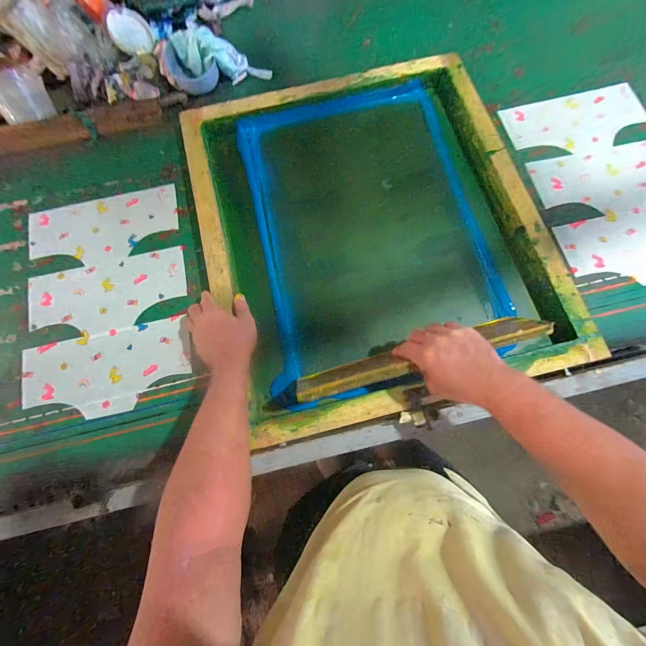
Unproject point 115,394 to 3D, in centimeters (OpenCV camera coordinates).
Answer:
(-38.9, 13.5, 55.5)

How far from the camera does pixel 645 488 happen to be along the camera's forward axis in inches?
10.75

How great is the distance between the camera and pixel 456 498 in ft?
1.233

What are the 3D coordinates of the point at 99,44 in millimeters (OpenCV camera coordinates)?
(-548, -682, 726)

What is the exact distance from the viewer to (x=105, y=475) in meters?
0.519

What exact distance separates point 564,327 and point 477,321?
0.142 meters

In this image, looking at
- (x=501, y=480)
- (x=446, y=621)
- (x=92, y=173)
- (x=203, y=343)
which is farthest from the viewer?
(x=501, y=480)

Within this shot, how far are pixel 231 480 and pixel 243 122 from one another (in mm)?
716

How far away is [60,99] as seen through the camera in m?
0.743

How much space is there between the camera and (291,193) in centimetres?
64.2

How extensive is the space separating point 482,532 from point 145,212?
0.802 meters

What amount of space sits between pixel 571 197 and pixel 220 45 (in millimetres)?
858

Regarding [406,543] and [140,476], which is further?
[140,476]

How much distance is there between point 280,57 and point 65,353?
100.2 cm

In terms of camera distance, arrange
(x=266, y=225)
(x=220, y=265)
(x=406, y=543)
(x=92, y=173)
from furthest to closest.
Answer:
(x=92, y=173) → (x=266, y=225) → (x=220, y=265) → (x=406, y=543)

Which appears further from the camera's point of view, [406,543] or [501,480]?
[501,480]

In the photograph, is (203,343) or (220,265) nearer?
(203,343)

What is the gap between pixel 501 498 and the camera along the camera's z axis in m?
1.188

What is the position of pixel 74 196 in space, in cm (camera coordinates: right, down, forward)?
(-56.2, -28.6, 67.1)

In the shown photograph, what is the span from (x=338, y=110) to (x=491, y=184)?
37.7cm

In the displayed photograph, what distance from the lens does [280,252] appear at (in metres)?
0.610

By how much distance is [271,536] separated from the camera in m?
0.507

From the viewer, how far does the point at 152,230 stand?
2.105 feet
